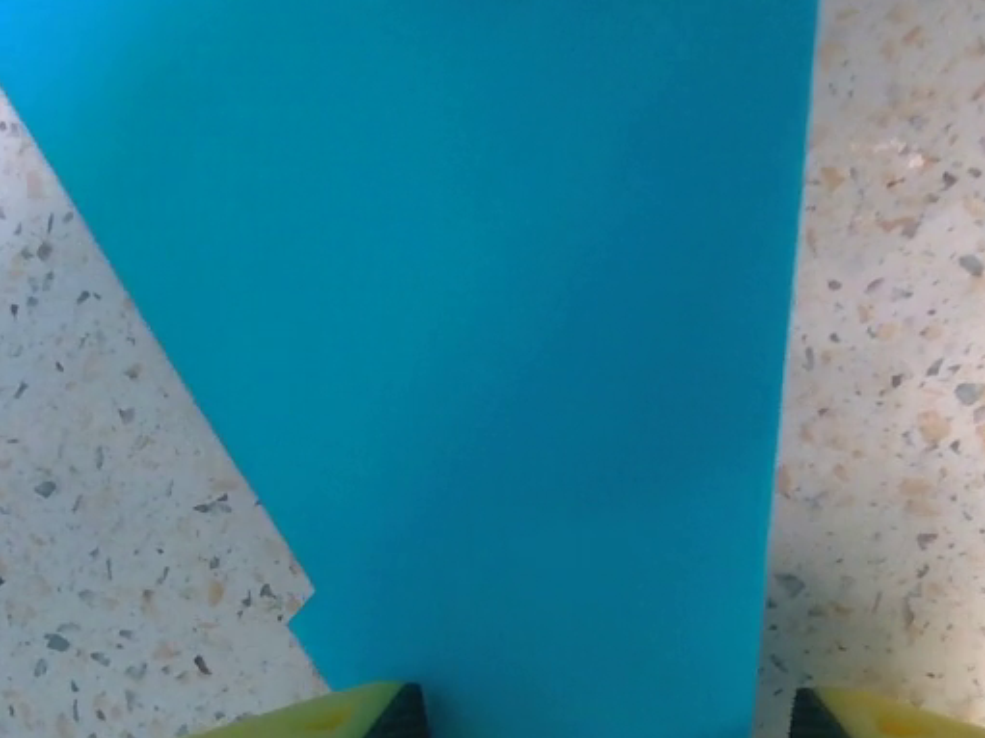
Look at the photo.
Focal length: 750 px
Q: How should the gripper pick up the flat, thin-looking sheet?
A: Gently, by an edge
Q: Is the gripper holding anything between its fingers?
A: No, the fingers look wide open and don't appear to be gripping anything, though a blue sheet lies between and beyond them.
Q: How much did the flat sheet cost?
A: The photo can't show what the sheet cost, so I can't tell.
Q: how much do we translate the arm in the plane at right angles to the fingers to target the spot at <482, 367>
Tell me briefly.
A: Shift 1.8 cm to the left and 3.4 cm up.
